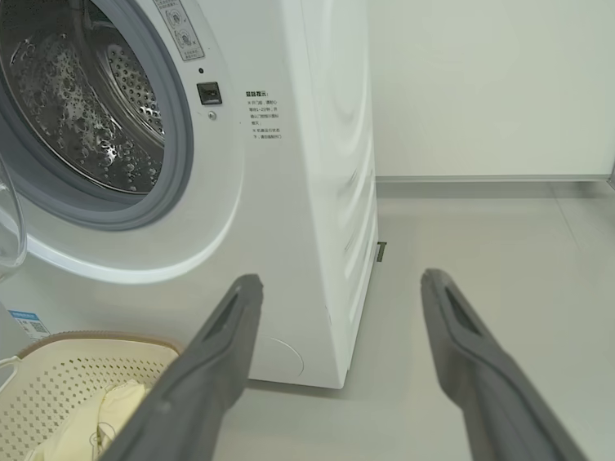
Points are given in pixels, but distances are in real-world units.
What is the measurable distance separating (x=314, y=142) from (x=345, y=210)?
181 millimetres

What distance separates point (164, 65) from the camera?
39.8 cm

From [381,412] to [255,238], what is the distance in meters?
0.327

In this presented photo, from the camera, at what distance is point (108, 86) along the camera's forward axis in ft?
2.085

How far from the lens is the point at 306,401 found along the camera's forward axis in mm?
623

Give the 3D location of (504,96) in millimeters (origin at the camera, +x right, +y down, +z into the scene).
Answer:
(452, -308, 903)

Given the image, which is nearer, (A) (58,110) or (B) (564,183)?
(A) (58,110)

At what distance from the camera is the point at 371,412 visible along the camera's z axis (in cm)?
59.1

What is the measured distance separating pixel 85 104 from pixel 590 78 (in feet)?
3.222

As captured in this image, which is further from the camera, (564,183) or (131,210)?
(564,183)

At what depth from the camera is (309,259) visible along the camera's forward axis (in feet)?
1.536

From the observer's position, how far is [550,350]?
628mm

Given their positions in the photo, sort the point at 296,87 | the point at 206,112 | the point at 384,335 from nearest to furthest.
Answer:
the point at 296,87
the point at 206,112
the point at 384,335

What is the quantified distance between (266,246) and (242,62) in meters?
0.199

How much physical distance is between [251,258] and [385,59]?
651mm

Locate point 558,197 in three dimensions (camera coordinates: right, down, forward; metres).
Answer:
(0.655, -0.085, 1.016)

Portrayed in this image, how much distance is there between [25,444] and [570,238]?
106.1 centimetres

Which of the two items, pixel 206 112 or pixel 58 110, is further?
pixel 58 110

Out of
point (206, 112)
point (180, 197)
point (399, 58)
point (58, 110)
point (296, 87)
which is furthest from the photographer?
point (399, 58)

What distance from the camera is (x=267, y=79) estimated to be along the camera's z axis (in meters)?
0.363

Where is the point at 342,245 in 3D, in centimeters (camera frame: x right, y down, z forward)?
(4.8, 2.1, 55.9)

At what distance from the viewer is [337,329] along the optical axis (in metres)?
0.552

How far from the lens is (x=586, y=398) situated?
550mm
